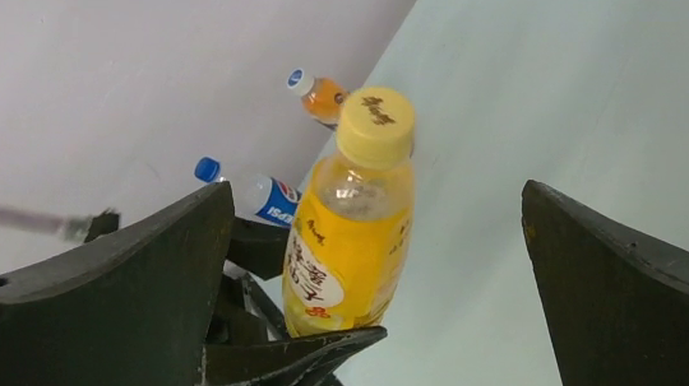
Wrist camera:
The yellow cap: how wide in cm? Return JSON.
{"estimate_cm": 3}
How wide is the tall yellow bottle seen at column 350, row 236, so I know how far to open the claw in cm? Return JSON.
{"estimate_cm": 6}
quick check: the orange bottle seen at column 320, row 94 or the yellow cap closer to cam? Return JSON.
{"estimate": "yellow cap"}
